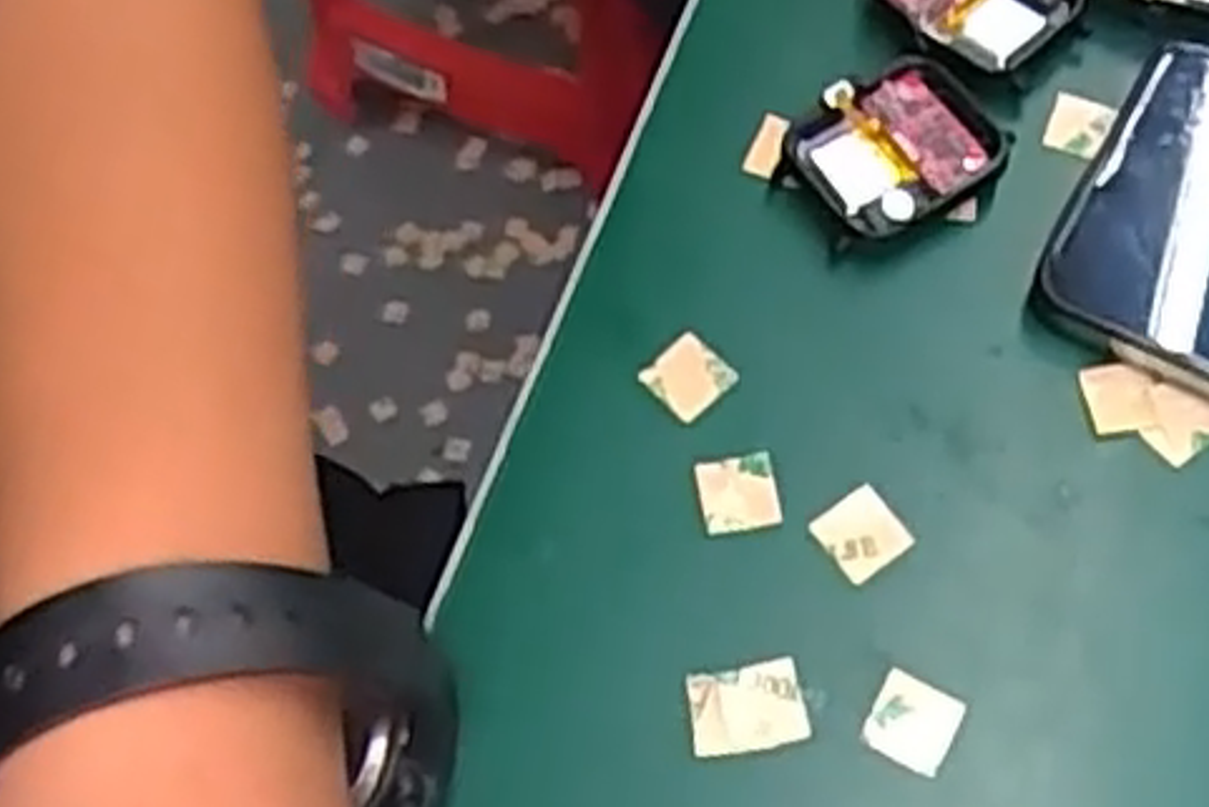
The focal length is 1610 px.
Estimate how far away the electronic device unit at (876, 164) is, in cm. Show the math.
Edges: (834, 247), (983, 112)
Real span ≈ 4.5 cm
Span in pixels = √((983 − 834)² + (247 − 112)²) = 201 px
Distance from the camera = focal length × real span / span in pixels = 1610 × 4.5 / 201 = 36.0 cm
